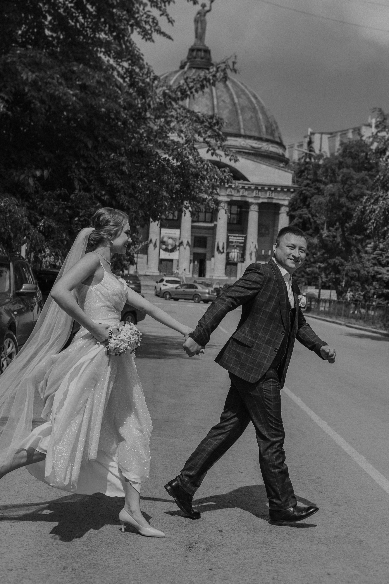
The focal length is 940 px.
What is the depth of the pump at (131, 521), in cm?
498.7
